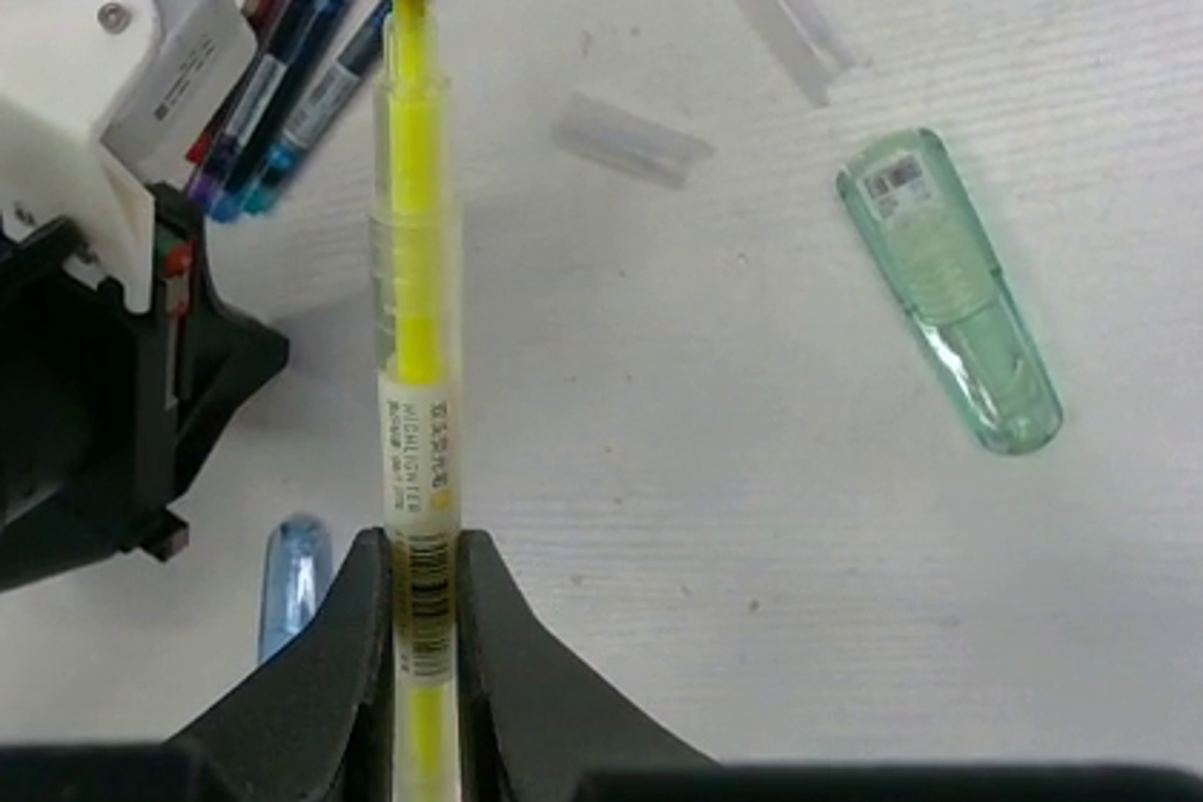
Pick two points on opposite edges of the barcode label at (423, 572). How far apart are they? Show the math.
Real size ≈ 3.5 cm
Edges: (417, 386), (428, 681)
Apparent size = √((428 − 417)² + (681 − 386)²) = 295 px
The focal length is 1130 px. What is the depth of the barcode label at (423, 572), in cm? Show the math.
Distance from the camera = focal length × real size ÷ apparent size = 1130 × 3.5 ÷ 295 = 13.4 cm
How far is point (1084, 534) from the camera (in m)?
0.28
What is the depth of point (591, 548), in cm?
33.8
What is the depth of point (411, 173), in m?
0.12
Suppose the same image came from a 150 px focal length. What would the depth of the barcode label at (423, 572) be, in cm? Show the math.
Distance from the camera = focal length × real size ÷ apparent size = 150 × 3.5 ÷ 295 = 1.8 cm
